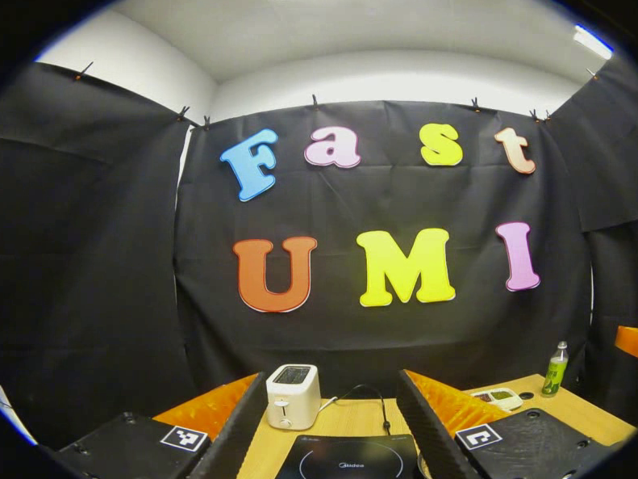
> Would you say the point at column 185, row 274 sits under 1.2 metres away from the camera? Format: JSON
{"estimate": true}
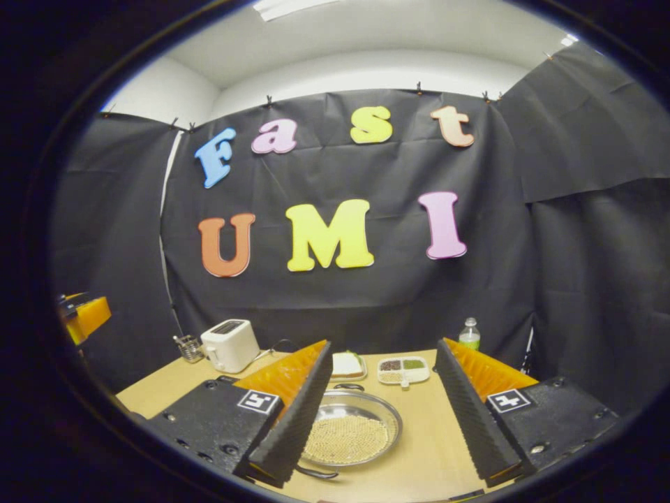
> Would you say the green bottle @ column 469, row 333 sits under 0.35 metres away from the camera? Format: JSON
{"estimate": false}
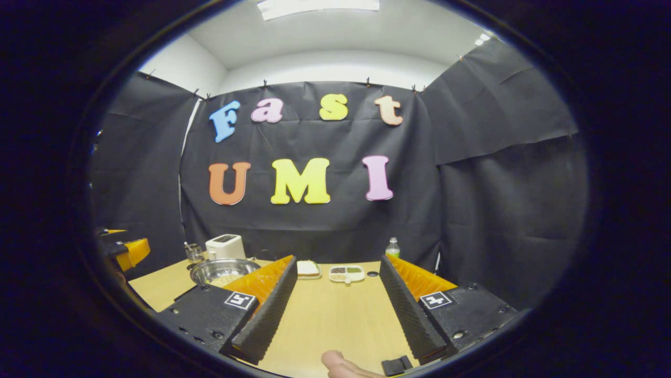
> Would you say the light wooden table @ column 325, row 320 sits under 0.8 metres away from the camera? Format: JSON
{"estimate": true}
